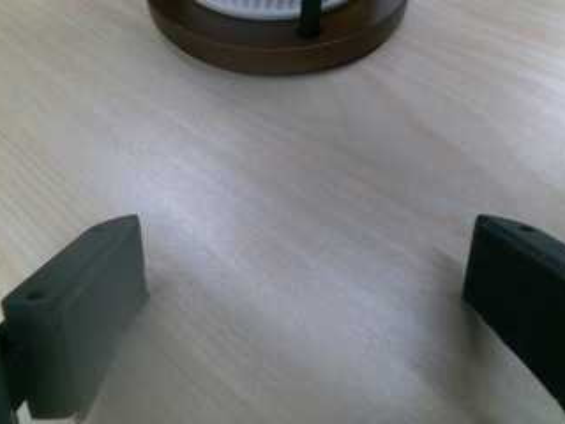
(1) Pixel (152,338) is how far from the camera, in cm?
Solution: around 9.4 centimetres
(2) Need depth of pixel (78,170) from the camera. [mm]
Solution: around 117 millimetres
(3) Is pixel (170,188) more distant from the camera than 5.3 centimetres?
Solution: yes
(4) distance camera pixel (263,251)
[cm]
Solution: around 10.6 centimetres
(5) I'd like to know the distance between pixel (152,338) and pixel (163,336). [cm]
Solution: around 0.3 centimetres
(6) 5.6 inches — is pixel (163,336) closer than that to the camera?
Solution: yes
